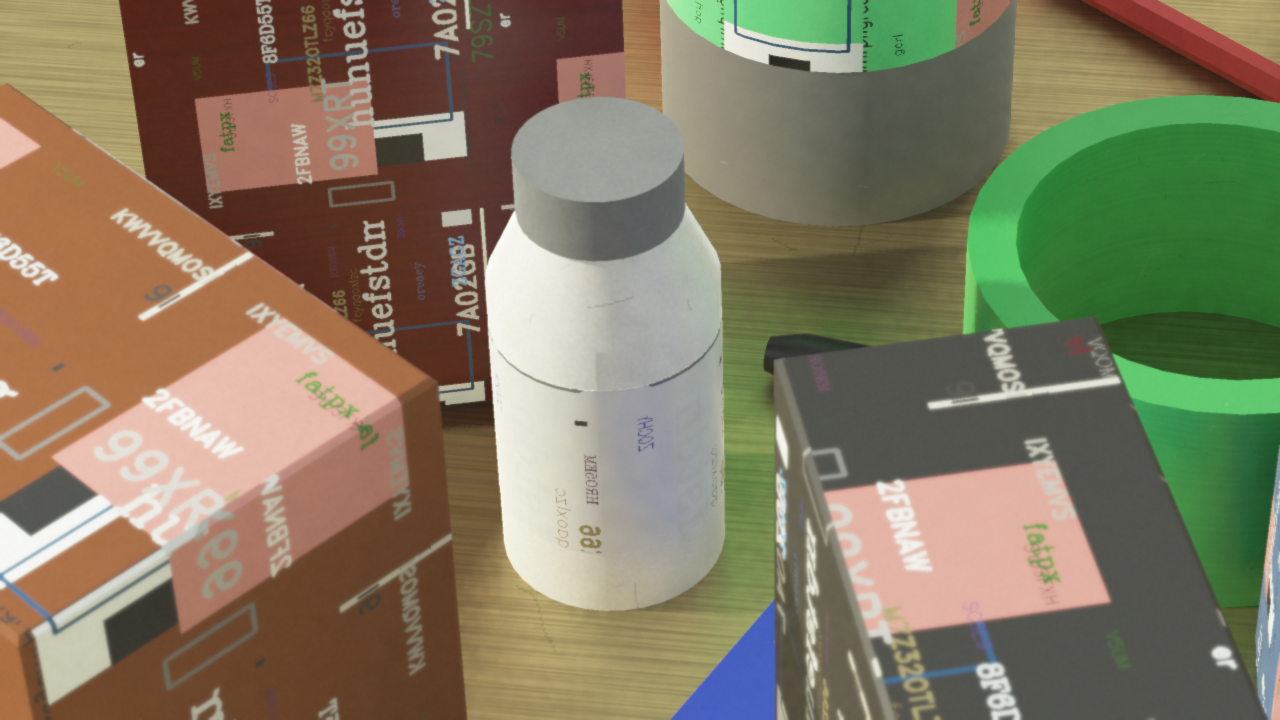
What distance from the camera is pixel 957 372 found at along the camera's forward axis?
409mm

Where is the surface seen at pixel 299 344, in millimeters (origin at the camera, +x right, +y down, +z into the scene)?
(-42, -2, 424)

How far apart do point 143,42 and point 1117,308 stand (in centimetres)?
20.8

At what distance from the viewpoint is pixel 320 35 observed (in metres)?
0.629

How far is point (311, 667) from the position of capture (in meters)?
0.428

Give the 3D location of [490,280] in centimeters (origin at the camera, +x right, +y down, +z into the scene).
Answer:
(-2.7, -1.4, 61.8)

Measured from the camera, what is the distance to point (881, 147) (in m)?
0.719

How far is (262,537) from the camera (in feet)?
1.341

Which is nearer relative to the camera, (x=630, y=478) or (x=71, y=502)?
(x=71, y=502)

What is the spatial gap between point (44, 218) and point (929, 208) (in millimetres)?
322

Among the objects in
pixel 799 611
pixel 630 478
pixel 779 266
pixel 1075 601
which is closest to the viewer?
pixel 1075 601

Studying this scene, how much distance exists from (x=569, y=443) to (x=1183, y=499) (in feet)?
0.365

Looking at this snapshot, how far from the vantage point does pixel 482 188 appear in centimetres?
65.7

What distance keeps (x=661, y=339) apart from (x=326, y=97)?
0.269 feet

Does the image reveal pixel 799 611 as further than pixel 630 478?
No

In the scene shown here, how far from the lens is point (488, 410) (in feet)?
2.265

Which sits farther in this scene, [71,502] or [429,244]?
[429,244]

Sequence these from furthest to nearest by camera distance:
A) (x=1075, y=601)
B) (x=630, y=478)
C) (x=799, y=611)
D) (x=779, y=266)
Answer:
(x=779, y=266), (x=630, y=478), (x=799, y=611), (x=1075, y=601)

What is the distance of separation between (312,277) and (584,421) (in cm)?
7.7

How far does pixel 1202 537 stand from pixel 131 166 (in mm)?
256

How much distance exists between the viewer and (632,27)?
788 millimetres

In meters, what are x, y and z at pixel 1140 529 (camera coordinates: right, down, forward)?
(0.056, 0.019, 0.389)

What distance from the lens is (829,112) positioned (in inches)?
28.03
